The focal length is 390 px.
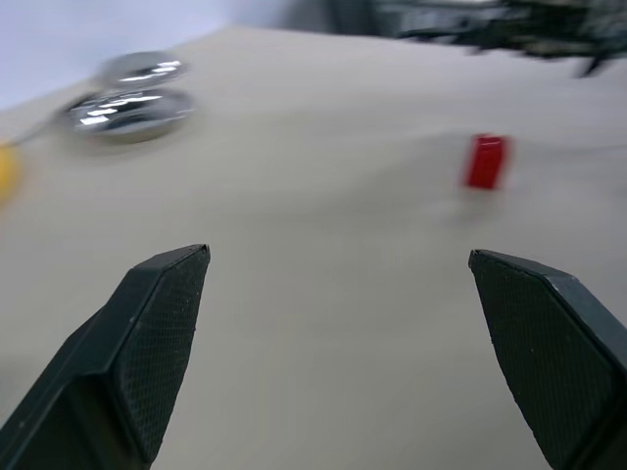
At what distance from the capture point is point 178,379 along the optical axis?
7.9cm

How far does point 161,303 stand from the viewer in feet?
0.229

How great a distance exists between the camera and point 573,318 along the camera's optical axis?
6.5 cm

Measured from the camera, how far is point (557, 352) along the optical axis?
6.7 centimetres

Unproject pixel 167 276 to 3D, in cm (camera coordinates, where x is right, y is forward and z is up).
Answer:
(-2.8, 7.4, -0.8)

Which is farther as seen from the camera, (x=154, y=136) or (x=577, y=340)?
(x=154, y=136)

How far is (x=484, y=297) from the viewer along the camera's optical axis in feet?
0.312

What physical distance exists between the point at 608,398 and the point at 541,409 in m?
0.016

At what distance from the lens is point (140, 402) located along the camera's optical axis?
63 millimetres

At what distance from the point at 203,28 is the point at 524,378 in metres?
0.869

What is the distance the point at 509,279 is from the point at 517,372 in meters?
0.019

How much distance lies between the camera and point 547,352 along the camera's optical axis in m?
0.070

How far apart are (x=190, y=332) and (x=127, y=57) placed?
0.710 m

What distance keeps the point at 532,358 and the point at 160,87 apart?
2.150 feet

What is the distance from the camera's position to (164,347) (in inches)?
2.81

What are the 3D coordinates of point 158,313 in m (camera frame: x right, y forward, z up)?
(-0.028, 0.069, -0.014)

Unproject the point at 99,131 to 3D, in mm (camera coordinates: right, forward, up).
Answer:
(-263, 468, 129)

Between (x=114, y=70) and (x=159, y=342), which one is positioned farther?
(x=114, y=70)

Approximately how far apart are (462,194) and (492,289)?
0.274 m

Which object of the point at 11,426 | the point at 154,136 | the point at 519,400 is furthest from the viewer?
the point at 154,136

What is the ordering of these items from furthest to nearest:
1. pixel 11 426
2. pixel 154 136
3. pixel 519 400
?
pixel 154 136 → pixel 519 400 → pixel 11 426

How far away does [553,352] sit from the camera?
0.226ft

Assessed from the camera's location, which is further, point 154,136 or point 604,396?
point 154,136
